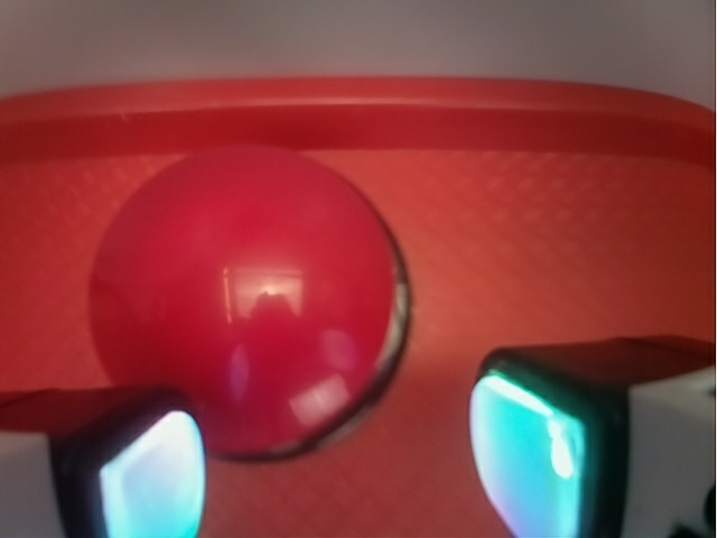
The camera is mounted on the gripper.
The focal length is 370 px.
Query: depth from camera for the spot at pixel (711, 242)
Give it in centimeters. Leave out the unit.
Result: 13.2
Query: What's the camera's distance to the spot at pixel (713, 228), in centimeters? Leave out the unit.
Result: 13.4
